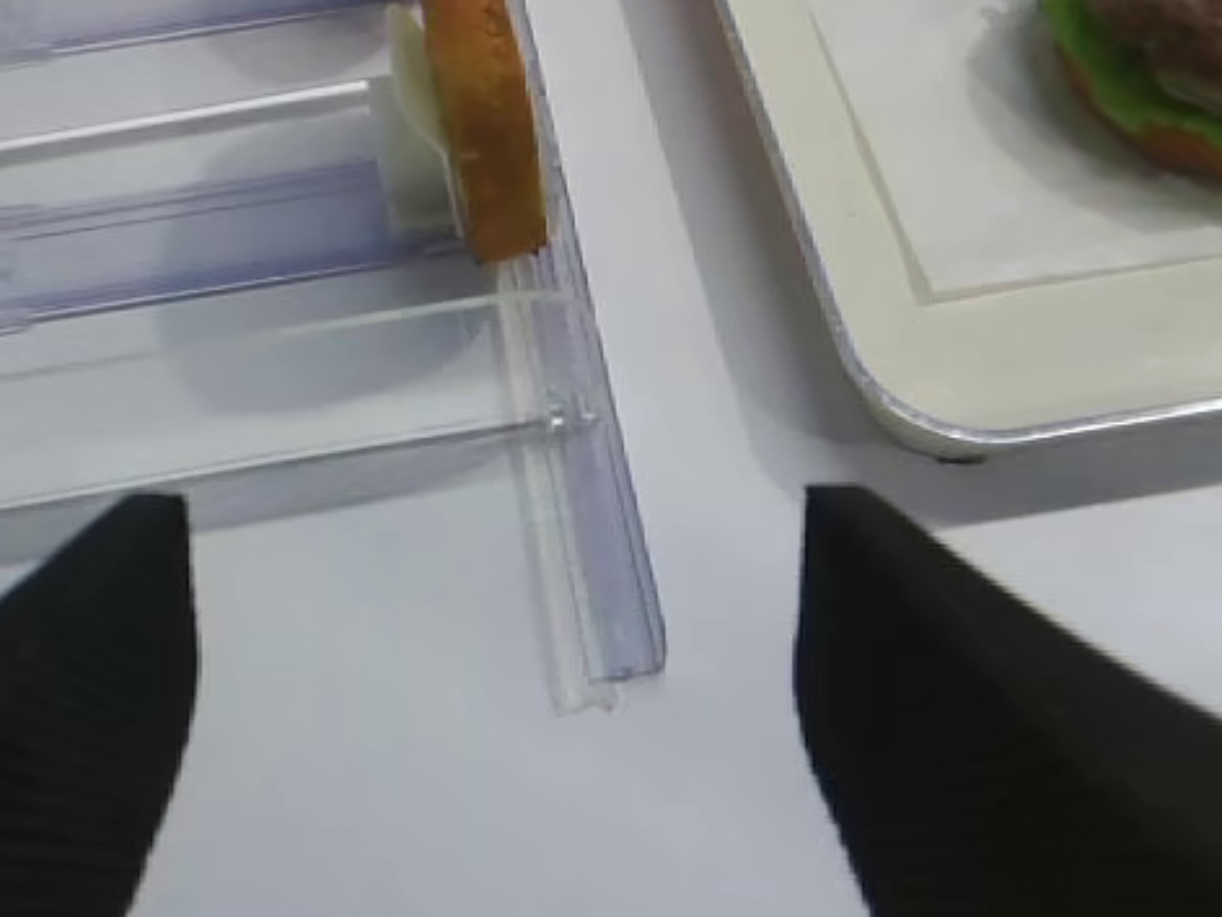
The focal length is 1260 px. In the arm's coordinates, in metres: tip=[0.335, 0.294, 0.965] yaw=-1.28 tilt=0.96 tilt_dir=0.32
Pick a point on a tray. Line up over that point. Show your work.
Tray: pixel (982, 369)
Going straight down, the gripper lands at: (520, 869)
Gap right in the image ≈ 0.115 m
Gap up in the image ≈ 0.110 m
Image right, in the arm's axes = (cos(yaw), sin(yaw)) = (cos(-1.28), sin(-1.28)) = (0.287, -0.958)
Image up, in the arm's axes = (-sin(yaw), cos(yaw)) = (0.958, 0.287)
Move = gap right × image right + gap up × image up = 0.115 × (0.287, -0.958) + 0.110 × (0.958, 0.287) = (0.138, -0.079) m
New position = tip + move = (0.335, 0.294) + (0.138, -0.079) = (0.473, 0.215) m
Distance to move = √(0.138² + (-0.079)²) = 0.159 m
Lined up before moving (within 0.02 m)? 0.159 ≥ 0.02, so no
